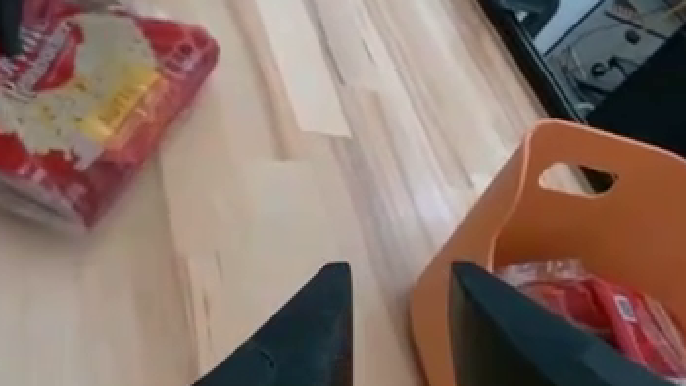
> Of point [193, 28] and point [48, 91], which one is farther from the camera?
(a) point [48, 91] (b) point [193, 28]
b
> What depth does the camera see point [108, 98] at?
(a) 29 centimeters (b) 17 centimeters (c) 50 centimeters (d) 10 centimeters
a
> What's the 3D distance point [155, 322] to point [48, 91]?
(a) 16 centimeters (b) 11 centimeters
b
